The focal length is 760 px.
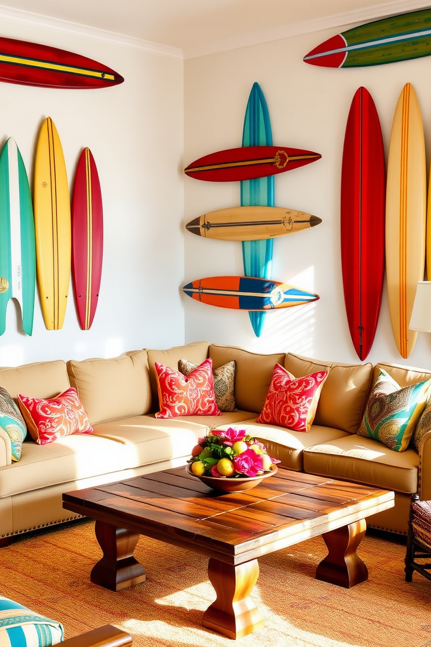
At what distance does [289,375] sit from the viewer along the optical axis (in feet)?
15.1

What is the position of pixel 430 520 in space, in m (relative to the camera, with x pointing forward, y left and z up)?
(3.08, -0.86, -0.79)

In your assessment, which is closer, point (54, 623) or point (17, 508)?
point (54, 623)

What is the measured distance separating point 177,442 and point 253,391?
73 centimetres

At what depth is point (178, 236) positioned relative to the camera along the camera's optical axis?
19.2 ft

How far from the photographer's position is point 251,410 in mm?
4972

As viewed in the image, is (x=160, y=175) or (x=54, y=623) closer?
(x=54, y=623)

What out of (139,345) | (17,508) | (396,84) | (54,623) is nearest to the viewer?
(54,623)

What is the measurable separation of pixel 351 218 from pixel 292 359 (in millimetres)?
993

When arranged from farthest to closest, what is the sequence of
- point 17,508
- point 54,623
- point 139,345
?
point 139,345 > point 17,508 > point 54,623

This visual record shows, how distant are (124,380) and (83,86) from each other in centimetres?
200

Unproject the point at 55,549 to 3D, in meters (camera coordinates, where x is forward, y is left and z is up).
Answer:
(3.74, 0.78, -1.09)

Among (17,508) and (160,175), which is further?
(160,175)

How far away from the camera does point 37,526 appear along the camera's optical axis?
152 inches

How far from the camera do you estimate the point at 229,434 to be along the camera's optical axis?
3.21m

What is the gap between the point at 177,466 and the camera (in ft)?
14.6

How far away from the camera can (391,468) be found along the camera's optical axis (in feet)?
12.2

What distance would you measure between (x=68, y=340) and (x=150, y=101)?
6.13 feet

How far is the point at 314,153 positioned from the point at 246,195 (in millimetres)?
627

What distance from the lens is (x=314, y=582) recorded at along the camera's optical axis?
3.32 meters

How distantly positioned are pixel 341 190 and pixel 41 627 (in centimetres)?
386

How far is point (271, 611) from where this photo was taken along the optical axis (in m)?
3.04

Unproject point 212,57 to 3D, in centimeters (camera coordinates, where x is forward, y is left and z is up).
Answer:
(558, 2, 196)
